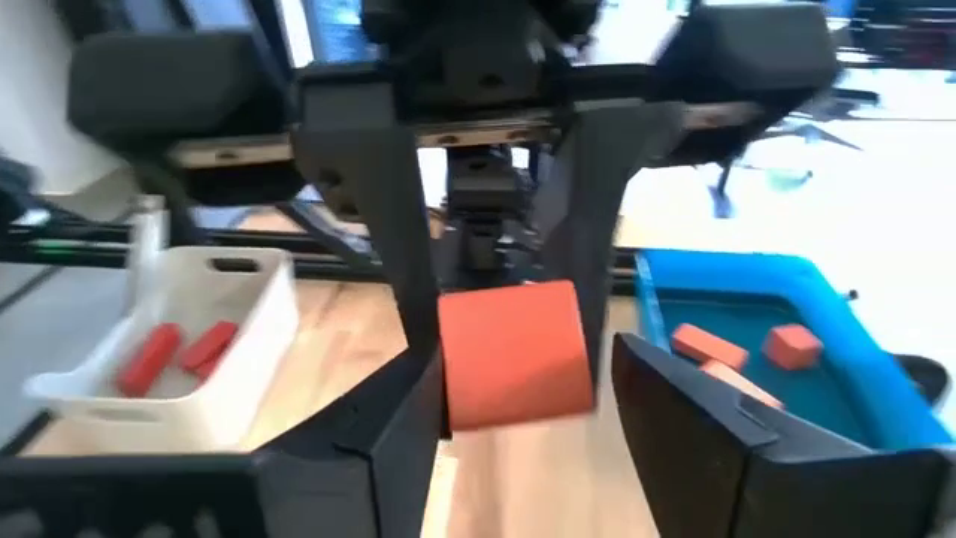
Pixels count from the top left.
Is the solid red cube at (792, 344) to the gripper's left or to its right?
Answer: right
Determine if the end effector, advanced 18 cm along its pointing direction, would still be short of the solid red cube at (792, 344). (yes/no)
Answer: yes
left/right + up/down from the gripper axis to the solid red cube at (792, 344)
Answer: right by 27.9 cm; down by 17.2 cm
